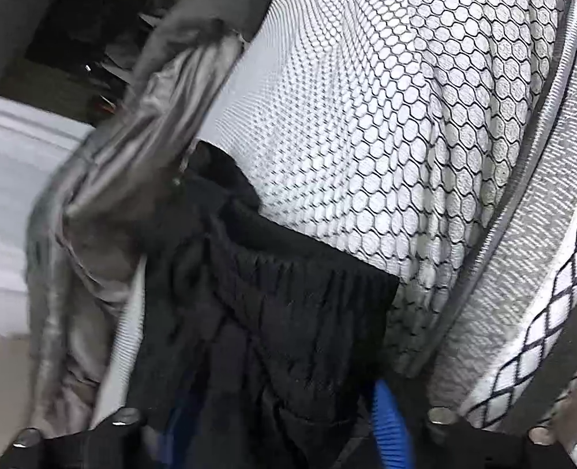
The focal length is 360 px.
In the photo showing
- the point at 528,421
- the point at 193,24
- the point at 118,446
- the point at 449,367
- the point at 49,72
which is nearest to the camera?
the point at 118,446

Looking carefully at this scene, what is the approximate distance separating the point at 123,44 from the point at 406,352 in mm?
3591

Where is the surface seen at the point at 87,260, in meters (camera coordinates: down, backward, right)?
(0.056, -0.724, -0.466)

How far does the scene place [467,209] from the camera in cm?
12.5

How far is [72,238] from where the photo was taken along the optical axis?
2.245 ft

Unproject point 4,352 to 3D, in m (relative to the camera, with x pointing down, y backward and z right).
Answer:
(0.653, -1.460, -1.643)

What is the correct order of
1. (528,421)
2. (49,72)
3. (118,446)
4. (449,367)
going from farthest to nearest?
(49,72)
(449,367)
(528,421)
(118,446)

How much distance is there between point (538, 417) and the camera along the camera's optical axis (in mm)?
84

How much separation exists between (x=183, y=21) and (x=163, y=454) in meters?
0.75

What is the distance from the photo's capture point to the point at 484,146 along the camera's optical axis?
12.2 cm

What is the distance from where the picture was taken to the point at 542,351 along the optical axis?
93 millimetres

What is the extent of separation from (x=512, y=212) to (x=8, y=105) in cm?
193.9

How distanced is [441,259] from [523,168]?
0.05 metres

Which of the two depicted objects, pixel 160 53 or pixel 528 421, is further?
pixel 160 53

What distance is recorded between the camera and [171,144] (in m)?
0.71

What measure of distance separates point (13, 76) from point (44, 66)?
33.4cm

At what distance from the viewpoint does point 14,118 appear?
1.27m

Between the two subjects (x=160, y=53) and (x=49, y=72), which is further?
(x=49, y=72)

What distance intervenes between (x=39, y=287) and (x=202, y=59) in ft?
2.21

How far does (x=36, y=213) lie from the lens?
766 mm

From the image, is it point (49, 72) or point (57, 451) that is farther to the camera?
point (49, 72)

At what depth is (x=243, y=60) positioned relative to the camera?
0.61 meters

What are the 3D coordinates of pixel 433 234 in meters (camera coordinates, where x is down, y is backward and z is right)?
(0.000, -0.129, 0.056)
